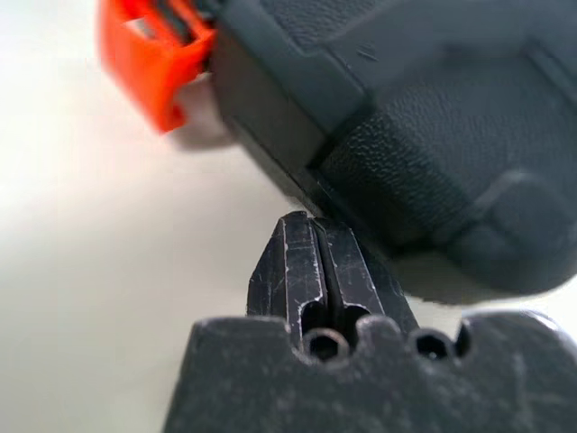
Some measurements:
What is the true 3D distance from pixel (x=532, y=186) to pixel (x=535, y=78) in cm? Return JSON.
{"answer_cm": 2.6}
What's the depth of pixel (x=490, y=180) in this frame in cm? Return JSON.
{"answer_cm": 6.4}
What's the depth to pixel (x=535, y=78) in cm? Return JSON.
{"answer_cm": 7.7}
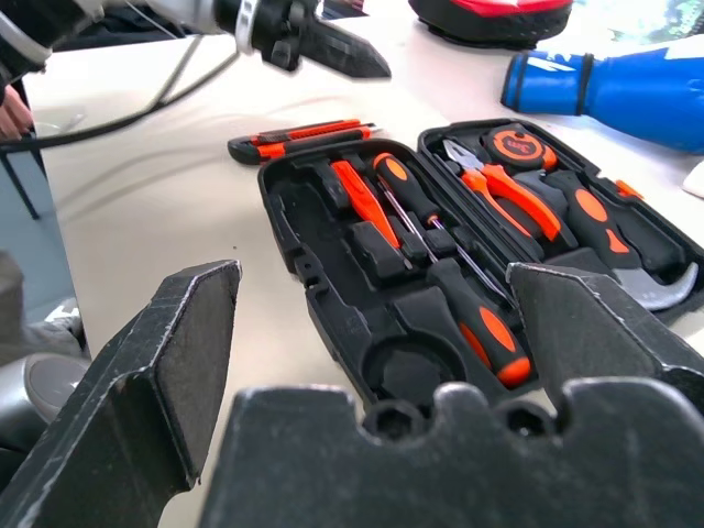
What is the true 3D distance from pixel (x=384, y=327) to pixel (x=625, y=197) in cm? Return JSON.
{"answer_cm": 23.6}
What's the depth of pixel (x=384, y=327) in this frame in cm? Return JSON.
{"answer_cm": 25.8}
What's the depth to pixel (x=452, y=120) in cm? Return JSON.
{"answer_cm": 46.1}
